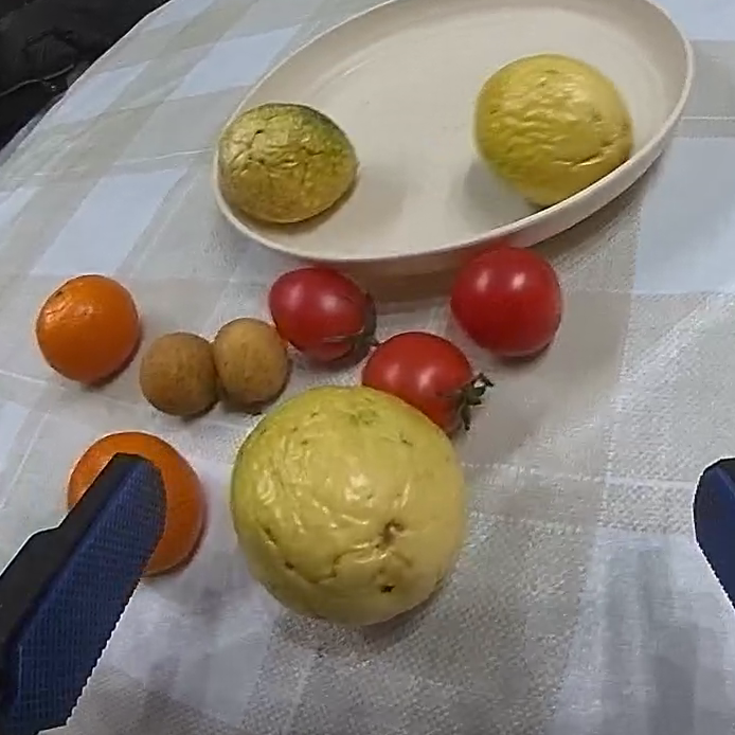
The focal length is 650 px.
[request] To tow the tomato at pixel (506,297) closer to the centre of the photo, which side of it should the rope be tied to, left or right?
1: right
2: left
[reply] 2
[request] If we cropped this photo down to only its left half, would the wrinkled yellow fruit at pixel (554,129) still be in it?
1: yes
2: no
[reply] 2
